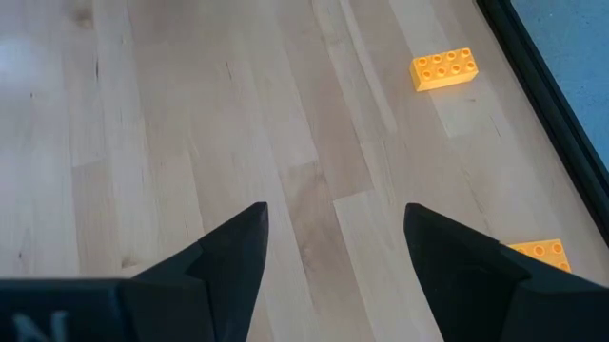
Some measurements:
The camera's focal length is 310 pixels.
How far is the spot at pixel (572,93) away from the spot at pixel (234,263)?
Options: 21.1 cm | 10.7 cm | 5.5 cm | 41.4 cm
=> 41.4 cm
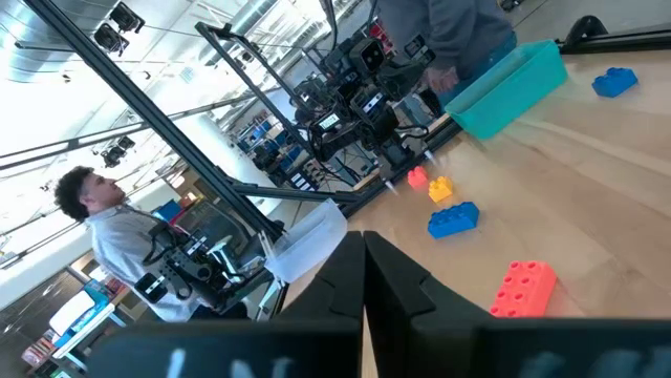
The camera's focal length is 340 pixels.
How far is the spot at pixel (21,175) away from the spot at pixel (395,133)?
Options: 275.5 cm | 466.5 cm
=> 466.5 cm
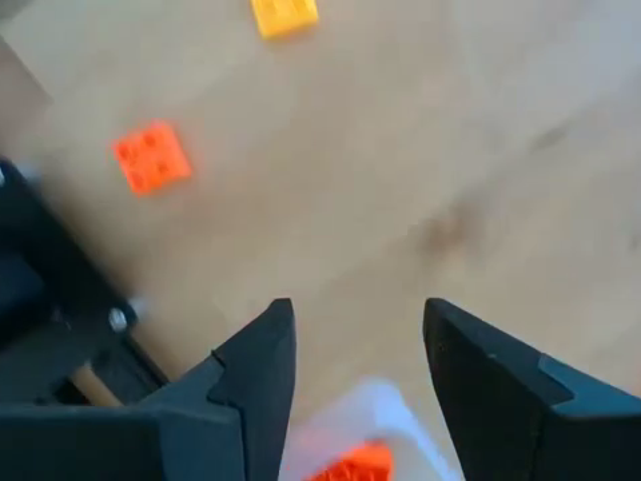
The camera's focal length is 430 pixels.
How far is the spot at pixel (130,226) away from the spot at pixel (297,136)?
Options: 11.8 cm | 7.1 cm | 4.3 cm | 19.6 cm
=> 11.8 cm
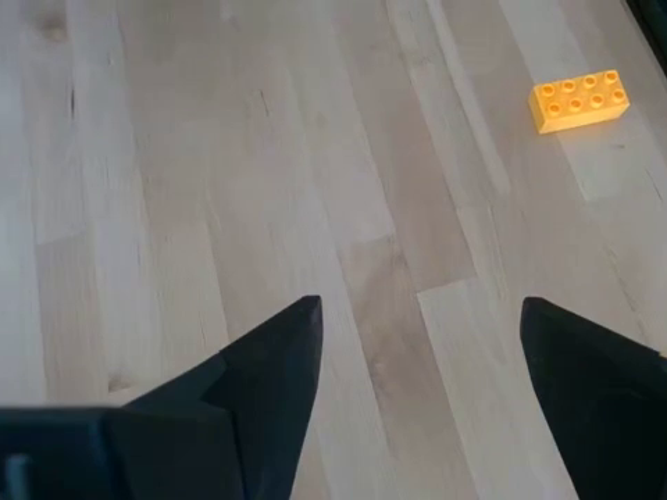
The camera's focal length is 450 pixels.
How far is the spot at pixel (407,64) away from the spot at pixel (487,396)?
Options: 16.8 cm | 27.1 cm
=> 27.1 cm
